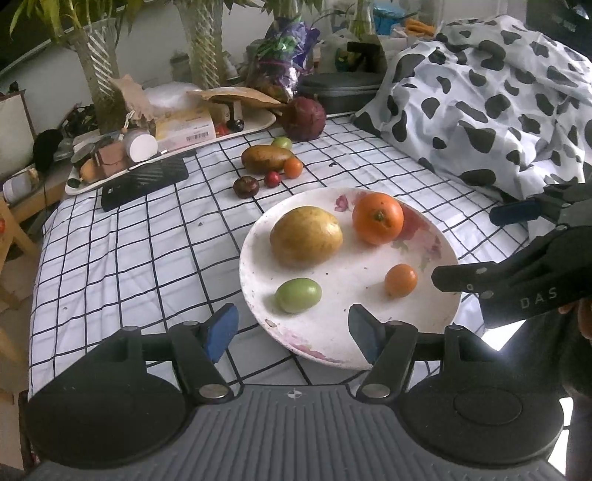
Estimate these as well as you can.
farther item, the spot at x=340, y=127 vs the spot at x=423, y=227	The spot at x=340, y=127.
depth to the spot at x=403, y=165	0.40 m.
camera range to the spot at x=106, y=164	0.36 m.
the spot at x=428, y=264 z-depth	0.25 m.
